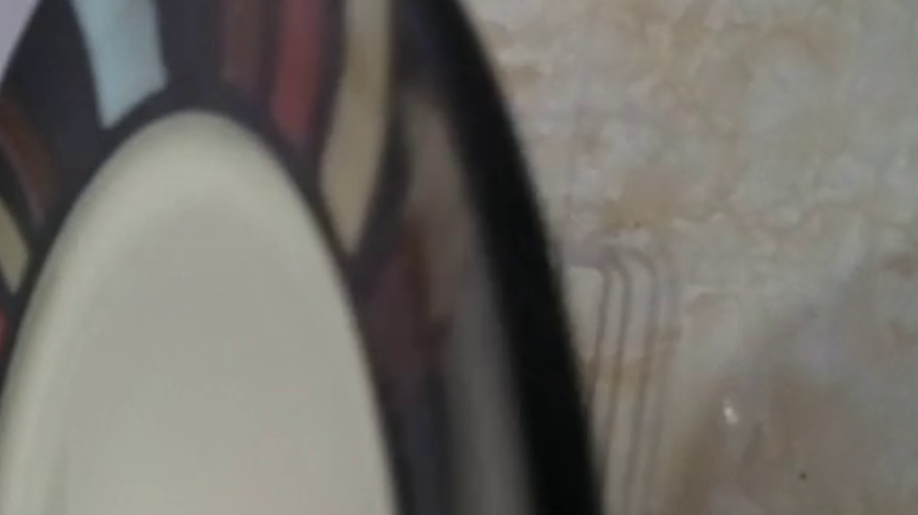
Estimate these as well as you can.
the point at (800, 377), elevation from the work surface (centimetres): 0
